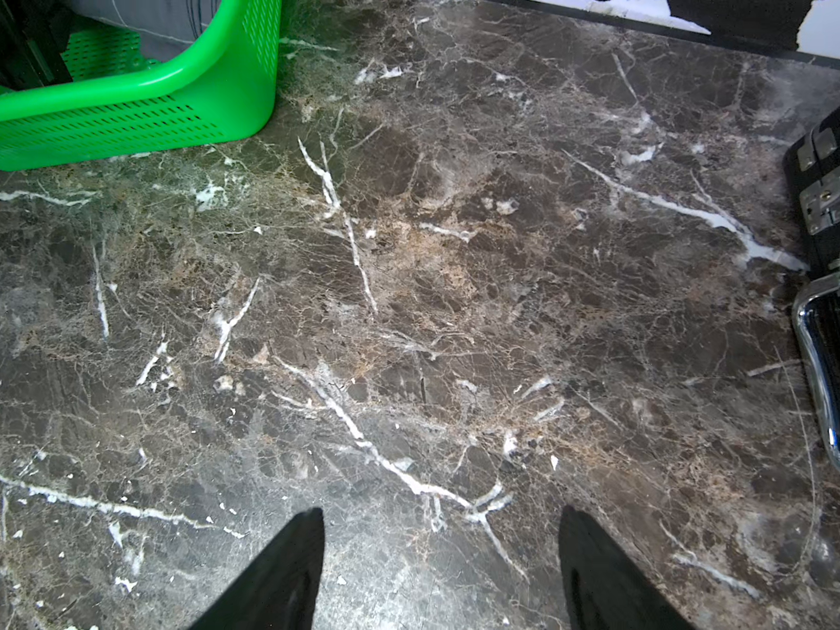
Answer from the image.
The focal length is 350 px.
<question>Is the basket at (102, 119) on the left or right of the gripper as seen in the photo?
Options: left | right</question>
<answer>left</answer>
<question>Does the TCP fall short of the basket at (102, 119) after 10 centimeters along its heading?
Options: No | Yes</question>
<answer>Yes</answer>
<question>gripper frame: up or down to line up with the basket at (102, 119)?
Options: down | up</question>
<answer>up</answer>
